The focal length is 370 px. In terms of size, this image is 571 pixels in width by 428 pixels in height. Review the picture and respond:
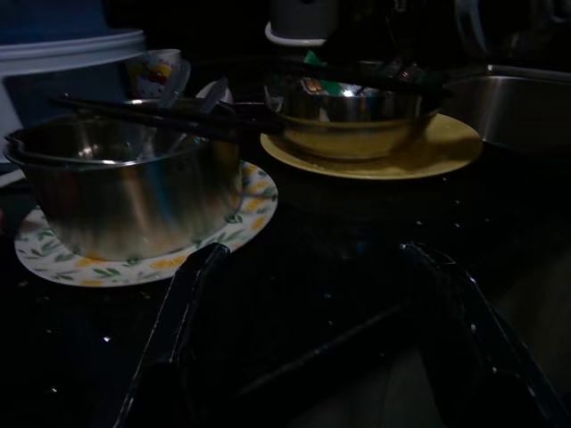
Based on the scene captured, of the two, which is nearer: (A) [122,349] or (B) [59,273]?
(A) [122,349]

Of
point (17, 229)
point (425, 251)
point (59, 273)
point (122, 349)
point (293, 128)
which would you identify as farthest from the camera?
point (293, 128)

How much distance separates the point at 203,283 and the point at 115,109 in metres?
0.234

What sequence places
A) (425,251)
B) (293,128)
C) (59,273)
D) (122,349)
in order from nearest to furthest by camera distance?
(425,251) < (122,349) < (59,273) < (293,128)

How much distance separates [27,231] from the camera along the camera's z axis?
24.9 cm

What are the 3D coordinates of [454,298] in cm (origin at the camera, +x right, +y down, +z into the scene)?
(3.5, 1.9, 7.6)

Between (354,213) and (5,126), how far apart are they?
34.1 centimetres

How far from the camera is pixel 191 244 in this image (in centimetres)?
24.3

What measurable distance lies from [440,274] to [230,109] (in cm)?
23.5

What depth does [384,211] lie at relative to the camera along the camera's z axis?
0.904 ft

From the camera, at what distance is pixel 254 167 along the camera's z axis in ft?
1.079

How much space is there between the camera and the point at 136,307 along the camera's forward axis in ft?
0.645

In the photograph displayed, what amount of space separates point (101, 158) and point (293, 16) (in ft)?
1.389

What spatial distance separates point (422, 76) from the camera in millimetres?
292

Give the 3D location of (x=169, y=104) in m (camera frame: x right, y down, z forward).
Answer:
(-0.102, -0.089, 0.307)

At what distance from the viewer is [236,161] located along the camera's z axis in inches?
10.53

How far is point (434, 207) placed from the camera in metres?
0.278

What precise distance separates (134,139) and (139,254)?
0.351 ft

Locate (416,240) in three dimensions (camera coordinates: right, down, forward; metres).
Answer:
(0.085, 0.021, 0.241)

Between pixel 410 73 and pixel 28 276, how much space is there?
309 mm

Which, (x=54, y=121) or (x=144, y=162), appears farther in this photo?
(x=54, y=121)

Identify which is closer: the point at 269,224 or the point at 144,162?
the point at 144,162

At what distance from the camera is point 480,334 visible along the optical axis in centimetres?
6.8
